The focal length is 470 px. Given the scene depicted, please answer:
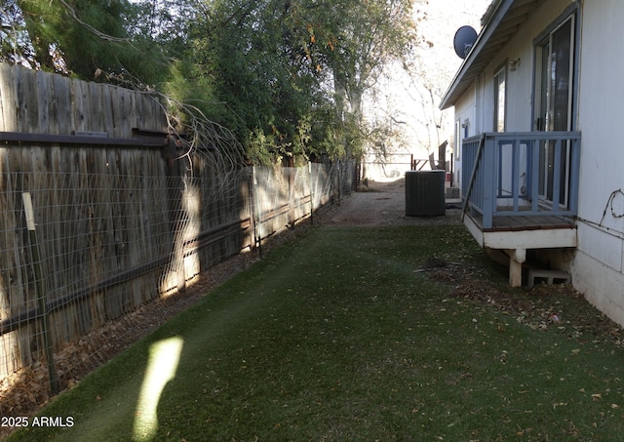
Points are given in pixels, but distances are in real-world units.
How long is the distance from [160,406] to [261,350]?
1.06 m

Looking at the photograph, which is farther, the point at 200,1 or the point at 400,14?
the point at 400,14

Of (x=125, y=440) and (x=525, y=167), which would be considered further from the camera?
(x=525, y=167)

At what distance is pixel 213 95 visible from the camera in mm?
6629

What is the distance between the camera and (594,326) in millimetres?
4008

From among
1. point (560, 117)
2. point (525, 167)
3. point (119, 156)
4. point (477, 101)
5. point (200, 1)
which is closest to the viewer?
point (119, 156)

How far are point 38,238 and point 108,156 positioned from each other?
115 cm

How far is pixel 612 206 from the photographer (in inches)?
162

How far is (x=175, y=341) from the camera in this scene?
430 cm

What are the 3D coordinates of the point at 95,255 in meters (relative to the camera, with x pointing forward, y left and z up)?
(4.20, 1.94, -0.31)

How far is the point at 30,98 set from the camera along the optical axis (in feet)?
11.7

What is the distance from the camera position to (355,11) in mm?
13789

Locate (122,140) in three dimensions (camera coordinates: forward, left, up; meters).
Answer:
(4.57, 1.85, 0.78)

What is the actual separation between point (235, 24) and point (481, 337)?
7.18 meters

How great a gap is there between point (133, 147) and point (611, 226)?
15.1ft

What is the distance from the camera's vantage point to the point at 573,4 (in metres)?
4.92

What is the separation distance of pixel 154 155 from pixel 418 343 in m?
3.44

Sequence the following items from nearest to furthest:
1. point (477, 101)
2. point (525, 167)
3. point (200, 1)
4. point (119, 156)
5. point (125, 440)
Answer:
1. point (125, 440)
2. point (119, 156)
3. point (525, 167)
4. point (200, 1)
5. point (477, 101)

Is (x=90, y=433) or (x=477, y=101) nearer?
(x=90, y=433)

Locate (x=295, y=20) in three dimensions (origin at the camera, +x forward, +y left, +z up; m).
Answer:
(8.76, 0.30, 3.75)

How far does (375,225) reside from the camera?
36.3 ft

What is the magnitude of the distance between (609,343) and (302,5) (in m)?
8.68

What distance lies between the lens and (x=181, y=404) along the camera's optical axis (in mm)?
3141
